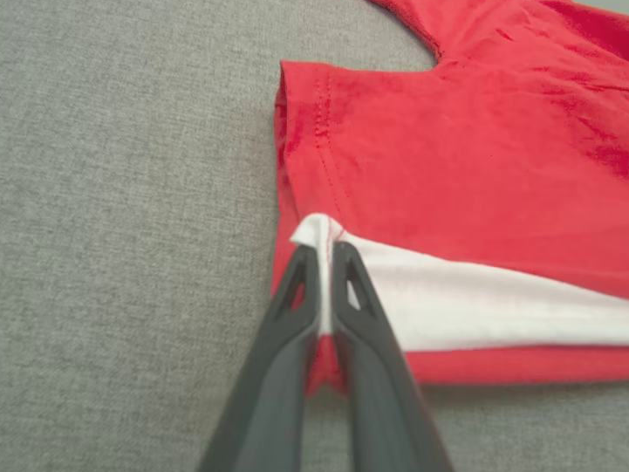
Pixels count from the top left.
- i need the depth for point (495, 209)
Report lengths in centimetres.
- Approximately 17.7 centimetres.
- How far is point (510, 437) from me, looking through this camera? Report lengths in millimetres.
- Approximately 133 millimetres.
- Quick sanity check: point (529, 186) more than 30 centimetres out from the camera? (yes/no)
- No.
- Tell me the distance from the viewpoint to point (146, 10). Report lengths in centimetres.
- Approximately 19.0 centimetres.
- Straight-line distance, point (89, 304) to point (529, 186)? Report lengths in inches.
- Approximately 7.0 inches.
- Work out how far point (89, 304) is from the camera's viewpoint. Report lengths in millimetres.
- Approximately 119 millimetres.
